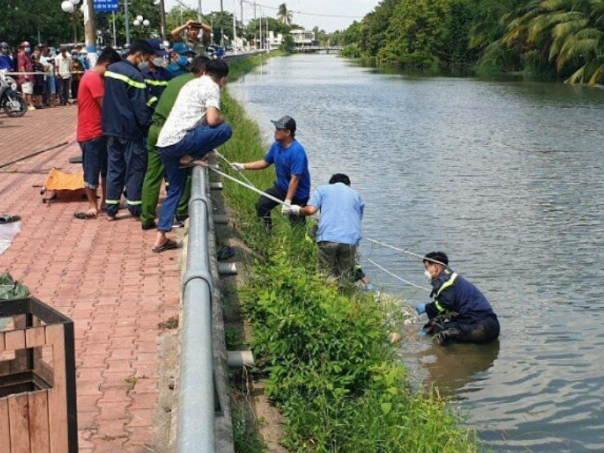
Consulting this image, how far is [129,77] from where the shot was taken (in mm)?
9058

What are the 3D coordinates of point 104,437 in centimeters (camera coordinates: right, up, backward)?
(-98, -105, -466)

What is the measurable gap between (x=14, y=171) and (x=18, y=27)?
39648 mm

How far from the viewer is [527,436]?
22.2 feet

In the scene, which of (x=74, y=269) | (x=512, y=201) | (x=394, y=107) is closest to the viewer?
(x=74, y=269)

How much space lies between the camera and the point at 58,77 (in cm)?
2566

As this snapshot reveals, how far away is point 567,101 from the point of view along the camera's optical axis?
37.5m

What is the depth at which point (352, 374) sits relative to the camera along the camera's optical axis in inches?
228

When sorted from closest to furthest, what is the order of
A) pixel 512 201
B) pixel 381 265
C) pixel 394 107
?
pixel 381 265
pixel 512 201
pixel 394 107

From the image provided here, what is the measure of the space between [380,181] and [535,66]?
43.4 meters

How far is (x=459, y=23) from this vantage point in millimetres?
78273

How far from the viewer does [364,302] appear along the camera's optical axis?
7.48 m

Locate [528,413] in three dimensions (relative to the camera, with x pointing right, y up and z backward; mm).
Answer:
(1742, -1438, -7178)

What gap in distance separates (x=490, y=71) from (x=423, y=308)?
60524 mm

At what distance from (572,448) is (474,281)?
443 cm

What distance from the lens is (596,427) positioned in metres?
6.93

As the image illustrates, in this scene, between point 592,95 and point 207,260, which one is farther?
point 592,95

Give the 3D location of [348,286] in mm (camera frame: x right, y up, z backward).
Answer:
(444, -567, -8870)

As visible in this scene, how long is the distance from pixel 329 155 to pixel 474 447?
638 inches

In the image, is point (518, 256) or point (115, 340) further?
point (518, 256)

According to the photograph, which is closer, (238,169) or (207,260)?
(207,260)

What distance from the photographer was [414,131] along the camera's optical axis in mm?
27276

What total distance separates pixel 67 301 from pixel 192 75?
2.66 m
